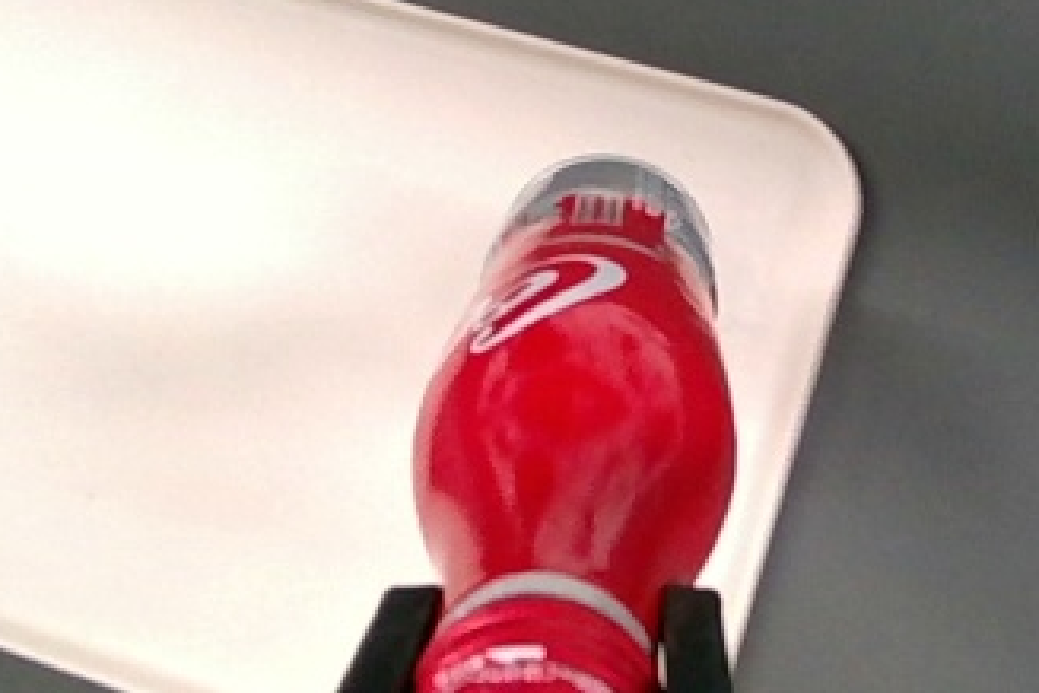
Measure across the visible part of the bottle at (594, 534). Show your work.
Physical size ~ 4.3 cm
Endpoints: (421, 529), (716, 539)
Apparent size = sqrt((716 - 421)**2 + (539 - 529)**2) = 295 px
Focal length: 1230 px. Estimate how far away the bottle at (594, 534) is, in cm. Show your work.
Depth = focal length * physical size / apparent size = 1230 * 4.3 / 295 = 17.9 cm
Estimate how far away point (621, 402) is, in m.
0.18
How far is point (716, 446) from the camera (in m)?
0.19
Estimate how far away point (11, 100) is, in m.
0.47
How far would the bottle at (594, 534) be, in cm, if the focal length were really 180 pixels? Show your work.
Depth = focal length * physical size / apparent size = 180 * 4.3 / 295 = 2.6 cm
